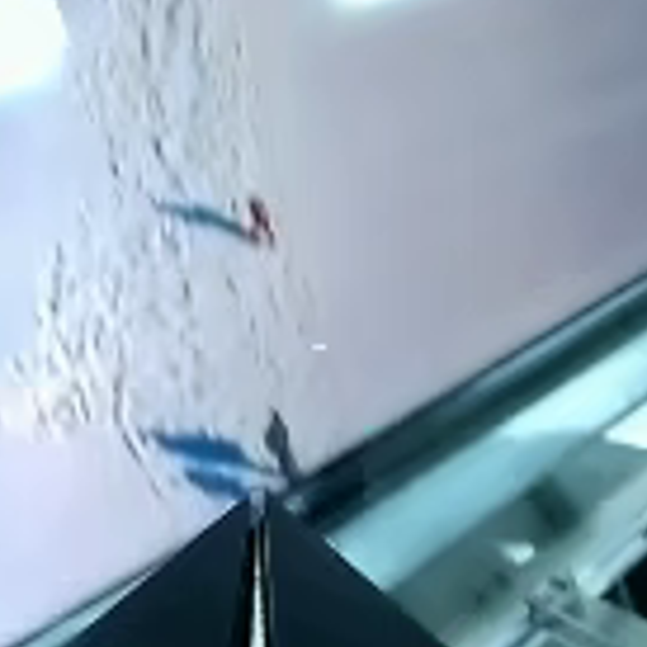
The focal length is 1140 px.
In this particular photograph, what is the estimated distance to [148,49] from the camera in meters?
0.51

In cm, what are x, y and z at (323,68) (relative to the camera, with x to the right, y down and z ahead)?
(0.0, -12.8, 57.7)

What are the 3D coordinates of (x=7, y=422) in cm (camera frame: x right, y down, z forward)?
(-12.8, 4.0, 45.3)

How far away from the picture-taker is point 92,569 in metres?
0.47

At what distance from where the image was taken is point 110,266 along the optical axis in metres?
0.49

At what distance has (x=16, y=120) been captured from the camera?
466 mm

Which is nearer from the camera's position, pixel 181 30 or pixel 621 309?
pixel 181 30

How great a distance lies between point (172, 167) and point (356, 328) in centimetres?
13.1

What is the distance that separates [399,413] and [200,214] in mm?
158

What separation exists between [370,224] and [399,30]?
108 mm

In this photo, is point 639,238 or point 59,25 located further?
point 639,238

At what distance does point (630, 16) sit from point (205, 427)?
42.1cm

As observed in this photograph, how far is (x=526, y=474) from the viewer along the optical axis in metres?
0.65

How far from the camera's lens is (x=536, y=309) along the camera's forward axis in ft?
2.24

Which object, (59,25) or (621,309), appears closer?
(59,25)

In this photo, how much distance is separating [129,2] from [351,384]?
0.21 m

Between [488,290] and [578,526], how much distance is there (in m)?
0.15

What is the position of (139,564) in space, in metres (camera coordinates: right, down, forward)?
(-0.080, 0.105, 0.488)

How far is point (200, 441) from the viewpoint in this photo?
0.52 meters

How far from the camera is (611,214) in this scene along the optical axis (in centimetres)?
72.9

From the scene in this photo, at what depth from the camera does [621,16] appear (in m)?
0.74
